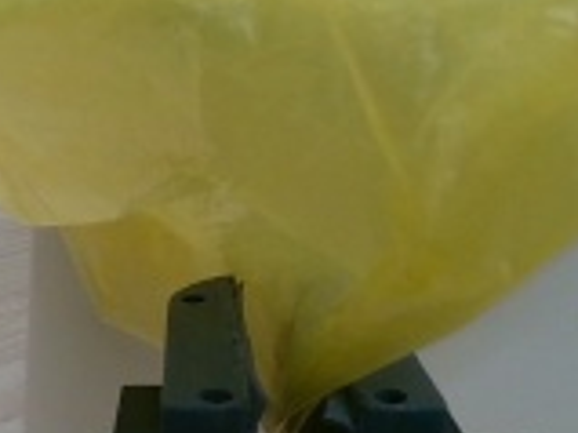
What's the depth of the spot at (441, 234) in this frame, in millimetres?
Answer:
86 millimetres
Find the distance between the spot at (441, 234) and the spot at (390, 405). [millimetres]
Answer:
19 millimetres
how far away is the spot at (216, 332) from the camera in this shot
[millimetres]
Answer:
89 millimetres
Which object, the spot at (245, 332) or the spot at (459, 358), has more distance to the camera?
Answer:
The spot at (459, 358)
